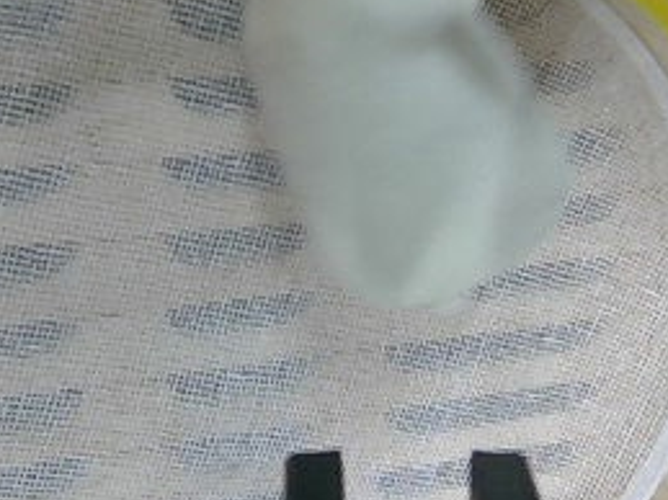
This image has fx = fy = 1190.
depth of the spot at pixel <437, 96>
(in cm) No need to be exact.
19cm

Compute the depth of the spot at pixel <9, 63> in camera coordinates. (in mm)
193mm

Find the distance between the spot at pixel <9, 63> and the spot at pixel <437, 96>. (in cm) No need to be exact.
7cm

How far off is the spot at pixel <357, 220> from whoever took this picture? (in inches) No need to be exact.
8in

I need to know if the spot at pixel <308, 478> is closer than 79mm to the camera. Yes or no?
no

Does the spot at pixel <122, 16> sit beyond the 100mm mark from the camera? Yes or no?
yes

